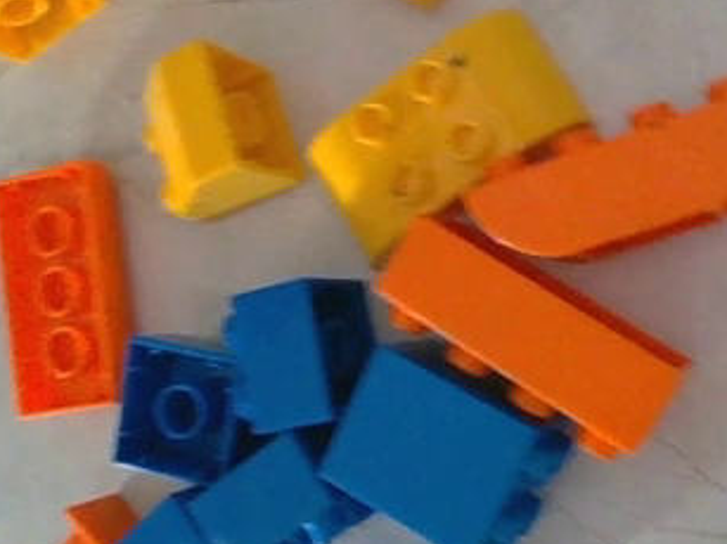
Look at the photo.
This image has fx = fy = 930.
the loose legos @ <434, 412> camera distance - 19 cm
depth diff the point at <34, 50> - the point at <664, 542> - 8 cm
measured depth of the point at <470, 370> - 19 cm
